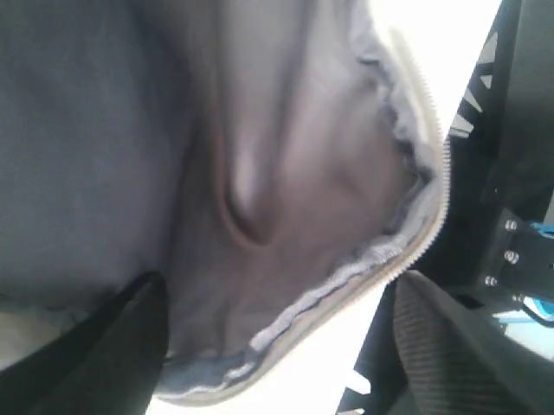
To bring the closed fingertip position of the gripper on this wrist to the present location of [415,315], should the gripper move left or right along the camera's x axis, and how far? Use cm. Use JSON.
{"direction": "right", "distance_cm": 3.2}

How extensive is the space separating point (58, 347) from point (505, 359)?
3.14 inches

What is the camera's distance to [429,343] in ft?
0.315

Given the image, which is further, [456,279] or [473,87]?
[473,87]

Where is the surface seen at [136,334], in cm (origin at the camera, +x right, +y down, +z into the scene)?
(-3.1, 3.2, 9.5)

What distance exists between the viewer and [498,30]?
0.399m

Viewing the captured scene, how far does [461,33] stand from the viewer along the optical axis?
1.112 ft

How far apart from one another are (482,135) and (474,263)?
19.6 centimetres

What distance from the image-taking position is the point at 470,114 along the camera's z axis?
0.482 meters

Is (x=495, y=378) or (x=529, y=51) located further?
(x=529, y=51)

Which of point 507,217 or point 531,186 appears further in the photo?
point 531,186

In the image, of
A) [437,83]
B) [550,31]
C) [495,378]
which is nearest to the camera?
[495,378]

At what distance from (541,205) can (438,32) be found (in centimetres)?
30.0

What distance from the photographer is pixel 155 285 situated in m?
0.106

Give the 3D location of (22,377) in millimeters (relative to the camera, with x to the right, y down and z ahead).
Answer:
(-41, 30, 69)

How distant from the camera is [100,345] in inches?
3.13

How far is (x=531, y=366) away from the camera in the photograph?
7.3cm

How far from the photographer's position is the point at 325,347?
0.308m

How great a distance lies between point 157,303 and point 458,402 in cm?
7.0

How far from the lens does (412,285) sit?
0.346 ft

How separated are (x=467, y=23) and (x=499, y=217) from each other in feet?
0.517

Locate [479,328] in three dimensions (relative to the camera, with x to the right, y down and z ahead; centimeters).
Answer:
(4.1, 2.8, 8.7)

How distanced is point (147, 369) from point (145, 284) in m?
0.020

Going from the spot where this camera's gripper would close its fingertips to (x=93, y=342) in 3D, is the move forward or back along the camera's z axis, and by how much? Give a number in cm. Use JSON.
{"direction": "back", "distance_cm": 4.0}

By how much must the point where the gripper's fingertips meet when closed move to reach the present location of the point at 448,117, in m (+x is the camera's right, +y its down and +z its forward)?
(0.134, -0.088, 0.218)

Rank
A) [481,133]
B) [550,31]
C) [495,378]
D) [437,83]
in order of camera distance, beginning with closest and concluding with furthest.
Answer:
[495,378] → [437,83] → [550,31] → [481,133]

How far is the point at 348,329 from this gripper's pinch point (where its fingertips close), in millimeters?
214
